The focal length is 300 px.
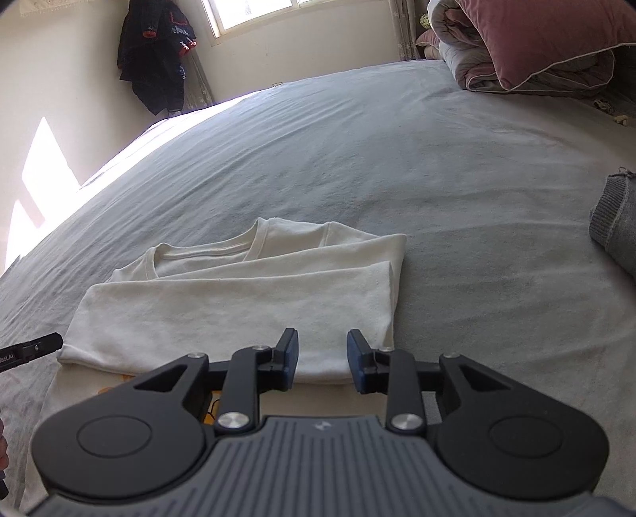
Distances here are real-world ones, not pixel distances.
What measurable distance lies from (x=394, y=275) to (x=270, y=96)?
1.03 m

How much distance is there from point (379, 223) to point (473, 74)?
0.56 meters

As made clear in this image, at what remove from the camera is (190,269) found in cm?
28.5

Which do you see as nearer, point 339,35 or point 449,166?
point 449,166

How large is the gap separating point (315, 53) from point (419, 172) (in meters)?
2.11

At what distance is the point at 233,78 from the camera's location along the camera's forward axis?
2020 mm

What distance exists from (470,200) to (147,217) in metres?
0.47

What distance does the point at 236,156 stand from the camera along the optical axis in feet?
1.66

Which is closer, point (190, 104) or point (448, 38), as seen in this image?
point (448, 38)

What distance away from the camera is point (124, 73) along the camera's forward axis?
4.978 ft

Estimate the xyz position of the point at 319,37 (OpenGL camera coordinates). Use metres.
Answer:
(-0.009, 1.678, -1.718)

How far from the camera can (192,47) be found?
165.8cm

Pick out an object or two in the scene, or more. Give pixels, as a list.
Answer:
- grey knitted garment (617, 235)

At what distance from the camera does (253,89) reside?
2.08m

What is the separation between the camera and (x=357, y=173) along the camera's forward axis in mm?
341

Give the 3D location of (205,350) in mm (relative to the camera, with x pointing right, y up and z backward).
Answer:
(-82, -62, -193)

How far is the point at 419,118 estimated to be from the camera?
435mm
